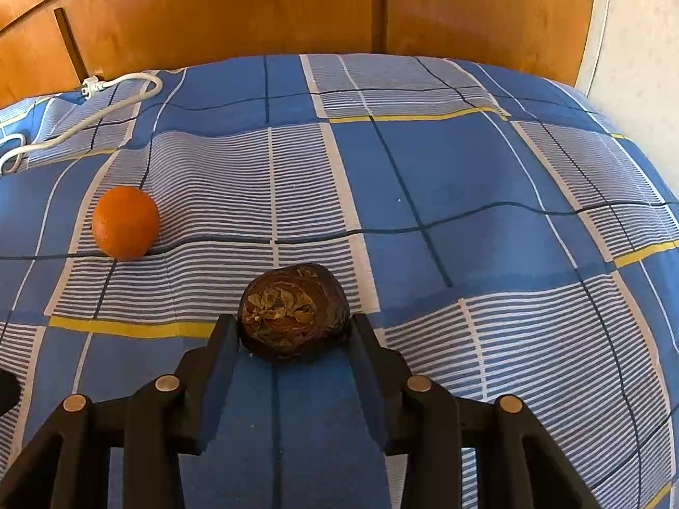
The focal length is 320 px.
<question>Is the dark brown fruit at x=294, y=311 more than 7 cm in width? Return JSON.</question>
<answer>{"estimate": false}</answer>
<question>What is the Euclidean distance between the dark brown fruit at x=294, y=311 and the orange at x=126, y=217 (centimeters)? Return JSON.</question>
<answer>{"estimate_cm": 9.7}</answer>
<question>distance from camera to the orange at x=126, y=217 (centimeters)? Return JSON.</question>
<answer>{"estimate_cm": 14.4}</answer>
